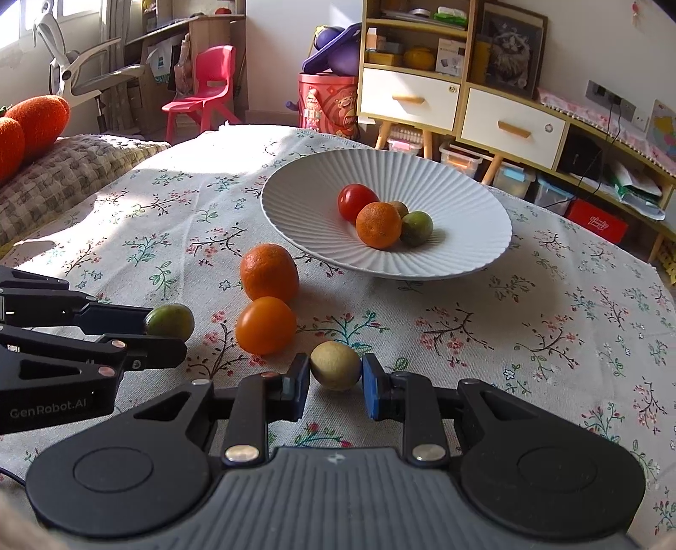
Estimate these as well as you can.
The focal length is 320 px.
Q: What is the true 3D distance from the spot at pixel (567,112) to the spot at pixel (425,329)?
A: ~1.125 m
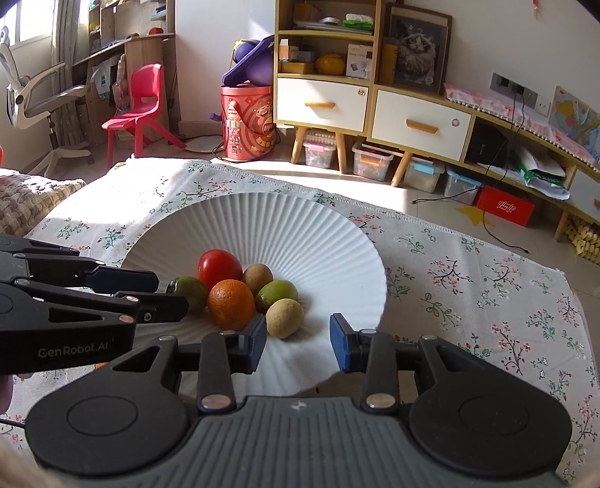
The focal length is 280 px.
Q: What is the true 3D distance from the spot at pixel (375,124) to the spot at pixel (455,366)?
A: ~1.039 m
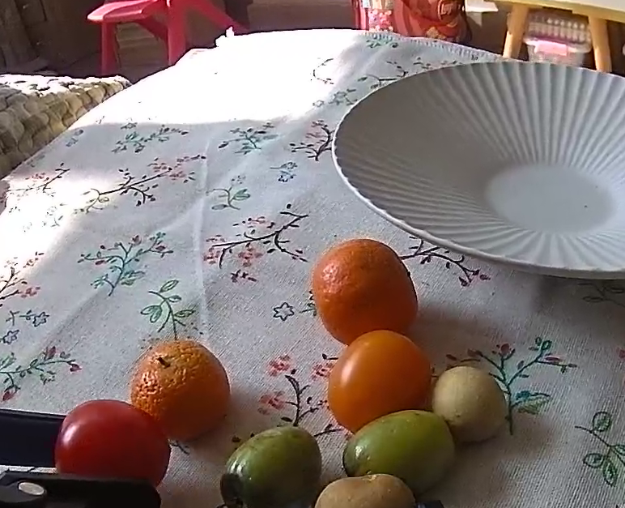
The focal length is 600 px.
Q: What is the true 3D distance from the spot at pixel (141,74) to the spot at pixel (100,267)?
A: ~1.466 m
